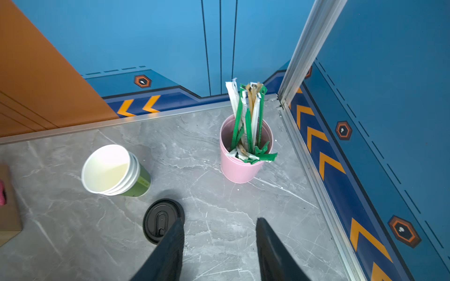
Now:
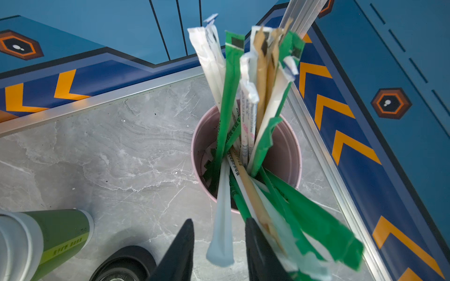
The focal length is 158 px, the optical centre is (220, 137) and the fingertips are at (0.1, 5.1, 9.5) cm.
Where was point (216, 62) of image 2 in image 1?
[235, 95]
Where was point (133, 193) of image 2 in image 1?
[177, 169]
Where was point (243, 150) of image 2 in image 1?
[245, 139]
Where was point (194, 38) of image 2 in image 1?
[228, 85]
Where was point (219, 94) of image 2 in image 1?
[236, 108]
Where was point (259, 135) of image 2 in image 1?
[251, 127]
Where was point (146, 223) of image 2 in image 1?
[182, 188]
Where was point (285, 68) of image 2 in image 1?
[257, 97]
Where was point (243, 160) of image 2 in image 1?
[245, 144]
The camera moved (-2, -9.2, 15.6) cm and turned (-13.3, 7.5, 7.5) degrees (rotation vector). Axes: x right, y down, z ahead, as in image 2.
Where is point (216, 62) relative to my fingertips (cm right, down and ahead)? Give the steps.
In image 1: (235, 95)
Lens distortion: small, but non-square pixels can throw off triangulation
Depth ~ 11.5 cm
Right of the camera ~ -0.3 cm
Down from the camera ~ -5.1 cm
From the fingertips = (right, down, depth) - fingertips = (-0.3, -5.1, 11.5) - (0.1, 5.1, 9.5) = (-0.4, -10.2, 2.0) cm
Between the fingers? no
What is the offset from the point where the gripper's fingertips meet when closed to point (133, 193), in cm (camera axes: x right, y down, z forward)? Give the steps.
In image 1: (177, 169)
Lens distortion: small
With the camera's turn undone = (177, 169) rotated by (13.3, -7.5, -7.5) degrees = (157, 139)
Shift in y = 139 - 193 = -54 px
Pixels from centre = 139 - 137 = 2 px
Depth = (focal length * move down - pixels from centre * move ahead) / shift = (158 * (-9.2) - 2 * 15.6) / (-54) = (-1453.6 - 31.2) / (-54) = -1484.8 / (-54) = 27.5 cm
Right of the camera ~ -15.1 cm
Down from the camera ~ 9.1 cm
From the fingertips = (right, down, depth) - fingertips = (-15.1, 9.1, 27.5) - (0.1, 5.1, 9.5) = (-15.2, 4.0, 18.0) cm
Between the fingers? no
